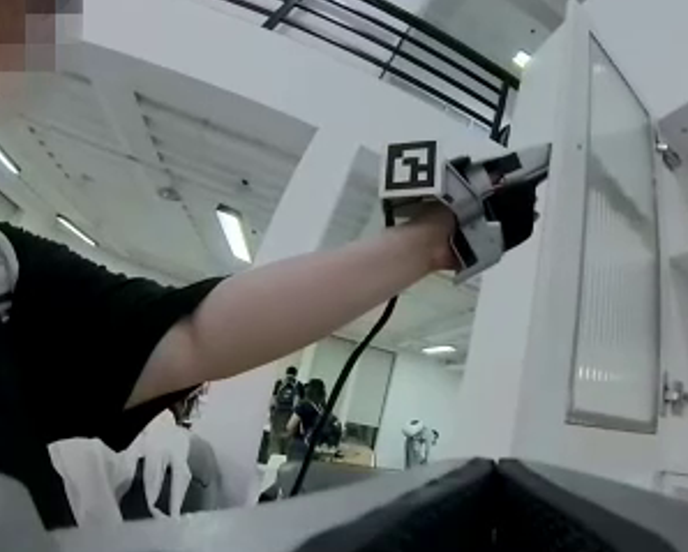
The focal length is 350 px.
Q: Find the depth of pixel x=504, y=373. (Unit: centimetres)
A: Roughly 115.8 cm.
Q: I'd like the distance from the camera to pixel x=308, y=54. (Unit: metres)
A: Roughly 1.731 m from the viewpoint.
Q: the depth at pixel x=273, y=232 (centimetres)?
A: 148.7 cm from the camera.
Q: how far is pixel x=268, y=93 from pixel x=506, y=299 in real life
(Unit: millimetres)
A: Just about 1453 mm.
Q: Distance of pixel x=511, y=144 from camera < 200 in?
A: yes
